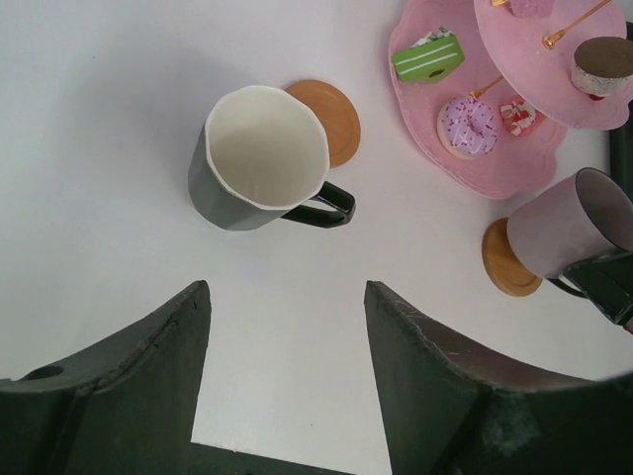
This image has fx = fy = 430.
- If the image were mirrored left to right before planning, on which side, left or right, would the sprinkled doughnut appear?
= left
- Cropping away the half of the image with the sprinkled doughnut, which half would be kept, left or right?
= left
